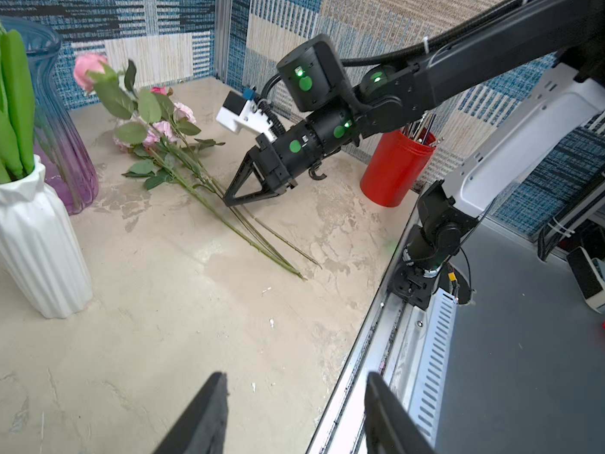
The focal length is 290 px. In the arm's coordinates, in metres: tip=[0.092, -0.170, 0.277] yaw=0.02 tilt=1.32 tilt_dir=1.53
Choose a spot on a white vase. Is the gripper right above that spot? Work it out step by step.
White vase: at (23, 215)
Where the gripper would land: below the picture
Offset right in the picture ≈ -0.212 m
Offset up in the picture ≈ 0.148 m
Picture right, in the arm's axes = (cos(yaw), sin(yaw)) = (cos(0.02), sin(0.02)) = (1.000, 0.020)
Picture up, in the arm's axes = (-sin(yaw), cos(yaw)) = (-0.020, 1.000)
Move = offset right × picture right + offset up × picture up = -0.212 × (1.000, 0.020) + 0.148 × (-0.020, 1.000) = (-0.215, 0.144) m
Target = tip + move = (0.092, -0.170) + (-0.215, 0.144) = (-0.123, -0.026) m
Length of the move = √((-0.215)² + 0.144²) = 0.259 m
Lined up (within 0.02 m)? 0.259 ≥ 0.02, so no
